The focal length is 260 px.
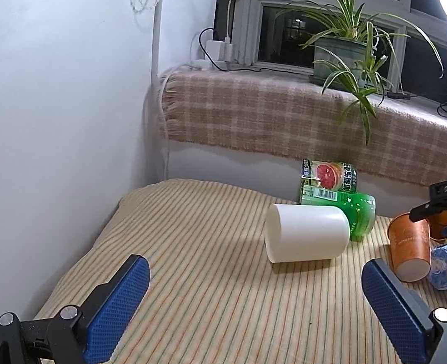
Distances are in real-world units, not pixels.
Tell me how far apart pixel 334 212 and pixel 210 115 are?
0.954 feet

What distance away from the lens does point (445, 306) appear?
0.215 metres

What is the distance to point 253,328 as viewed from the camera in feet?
0.743

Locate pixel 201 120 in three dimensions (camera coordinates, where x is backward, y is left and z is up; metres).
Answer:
(-0.485, 0.044, 0.119)

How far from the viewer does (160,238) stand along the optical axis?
344 millimetres

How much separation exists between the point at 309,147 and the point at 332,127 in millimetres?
56

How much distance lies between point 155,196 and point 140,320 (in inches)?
9.84

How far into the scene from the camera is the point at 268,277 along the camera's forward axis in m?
0.292

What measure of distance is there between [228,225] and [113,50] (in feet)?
1.098

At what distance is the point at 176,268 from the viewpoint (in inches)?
11.71

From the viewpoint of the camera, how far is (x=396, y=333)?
0.063 m

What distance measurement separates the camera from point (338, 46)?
446 mm

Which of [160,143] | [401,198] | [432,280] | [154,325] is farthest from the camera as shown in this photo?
[160,143]

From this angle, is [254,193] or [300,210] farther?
[254,193]

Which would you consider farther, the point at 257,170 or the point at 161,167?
the point at 161,167

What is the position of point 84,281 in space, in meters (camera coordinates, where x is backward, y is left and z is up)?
(-0.260, 0.171, -0.117)

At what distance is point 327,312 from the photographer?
24.1 cm
